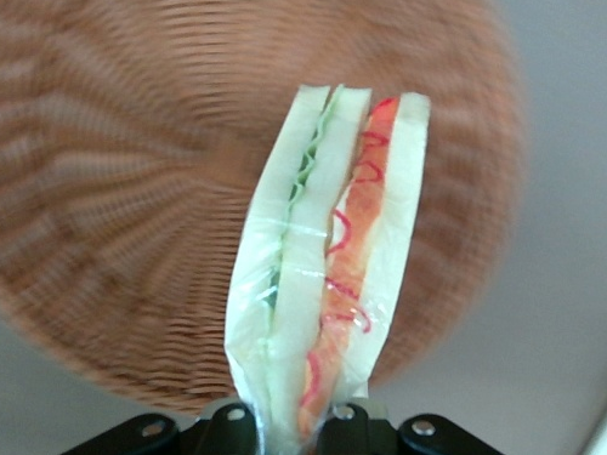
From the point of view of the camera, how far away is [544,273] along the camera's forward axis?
0.980ft

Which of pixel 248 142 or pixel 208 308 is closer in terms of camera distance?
pixel 248 142

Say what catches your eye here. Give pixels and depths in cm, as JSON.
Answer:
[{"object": "sandwich", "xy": [330, 267], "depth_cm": 13.1}, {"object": "basket", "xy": [131, 146], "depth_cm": 27.7}]

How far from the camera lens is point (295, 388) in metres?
0.12

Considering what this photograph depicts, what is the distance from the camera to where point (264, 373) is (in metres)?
0.12

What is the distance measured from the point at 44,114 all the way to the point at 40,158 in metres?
0.03

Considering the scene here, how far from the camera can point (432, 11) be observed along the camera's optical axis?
0.21 meters

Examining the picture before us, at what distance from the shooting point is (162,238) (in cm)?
29.4

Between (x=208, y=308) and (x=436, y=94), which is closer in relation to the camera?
(x=436, y=94)

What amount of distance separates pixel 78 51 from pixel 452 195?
21.5 centimetres

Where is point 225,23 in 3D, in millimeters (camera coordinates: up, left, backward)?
(108, 41, -251)

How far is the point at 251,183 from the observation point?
11.04 inches

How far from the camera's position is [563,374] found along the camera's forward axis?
0.32 metres

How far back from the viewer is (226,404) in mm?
123

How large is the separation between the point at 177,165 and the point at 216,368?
0.12 metres

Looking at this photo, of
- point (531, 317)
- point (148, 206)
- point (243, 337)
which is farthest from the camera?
point (531, 317)

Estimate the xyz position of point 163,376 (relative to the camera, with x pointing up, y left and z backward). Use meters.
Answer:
(-0.089, 0.083, -0.288)

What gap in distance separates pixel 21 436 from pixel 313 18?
1.185 ft
